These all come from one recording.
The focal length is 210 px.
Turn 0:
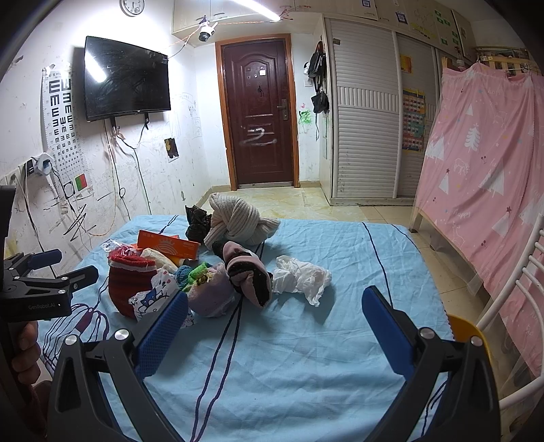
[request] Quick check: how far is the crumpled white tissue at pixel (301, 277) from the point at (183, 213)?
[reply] 198.0 cm
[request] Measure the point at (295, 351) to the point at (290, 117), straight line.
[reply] 255.4 cm
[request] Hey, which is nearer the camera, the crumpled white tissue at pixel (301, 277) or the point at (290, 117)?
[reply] the crumpled white tissue at pixel (301, 277)
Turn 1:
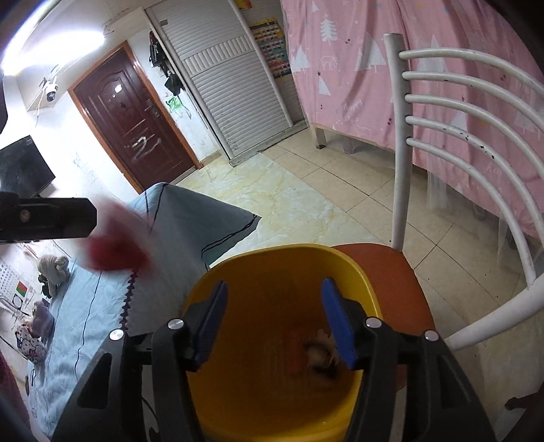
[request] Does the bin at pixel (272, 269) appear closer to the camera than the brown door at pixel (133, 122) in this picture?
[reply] yes
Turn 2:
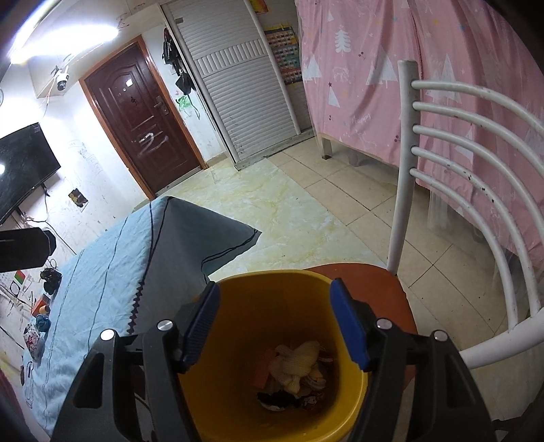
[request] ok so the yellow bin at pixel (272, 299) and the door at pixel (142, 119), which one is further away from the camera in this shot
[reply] the door
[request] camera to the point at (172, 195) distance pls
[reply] 229.4 cm
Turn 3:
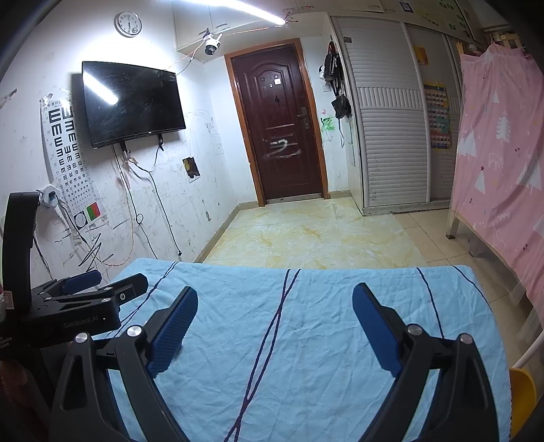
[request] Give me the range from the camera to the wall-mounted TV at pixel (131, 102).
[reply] 87.2 cm
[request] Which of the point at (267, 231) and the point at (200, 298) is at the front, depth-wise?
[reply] the point at (200, 298)
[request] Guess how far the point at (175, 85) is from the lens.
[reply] 128.5 cm
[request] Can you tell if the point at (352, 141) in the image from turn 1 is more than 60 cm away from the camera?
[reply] yes
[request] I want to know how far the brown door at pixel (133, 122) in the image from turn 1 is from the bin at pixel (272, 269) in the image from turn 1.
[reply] 262.4 cm
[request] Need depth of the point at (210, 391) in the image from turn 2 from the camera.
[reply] 23.5 cm
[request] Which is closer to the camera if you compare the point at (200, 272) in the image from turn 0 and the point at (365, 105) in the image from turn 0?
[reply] the point at (200, 272) in the image from turn 0
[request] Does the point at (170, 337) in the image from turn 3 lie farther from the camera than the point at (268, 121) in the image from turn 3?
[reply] no
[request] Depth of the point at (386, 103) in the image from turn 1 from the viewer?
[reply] 80.5 cm
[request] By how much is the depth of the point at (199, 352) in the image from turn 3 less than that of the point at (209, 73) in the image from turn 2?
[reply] 122.0 cm
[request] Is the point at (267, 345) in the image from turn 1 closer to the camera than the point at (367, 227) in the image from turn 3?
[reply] yes
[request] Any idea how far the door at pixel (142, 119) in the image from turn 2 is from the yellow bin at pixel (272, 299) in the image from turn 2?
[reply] 263.0 cm
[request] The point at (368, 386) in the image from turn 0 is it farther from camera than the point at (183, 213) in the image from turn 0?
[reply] no
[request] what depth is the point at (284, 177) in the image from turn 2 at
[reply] 169.0 cm
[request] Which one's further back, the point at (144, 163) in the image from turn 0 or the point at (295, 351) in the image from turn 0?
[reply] the point at (144, 163) in the image from turn 0
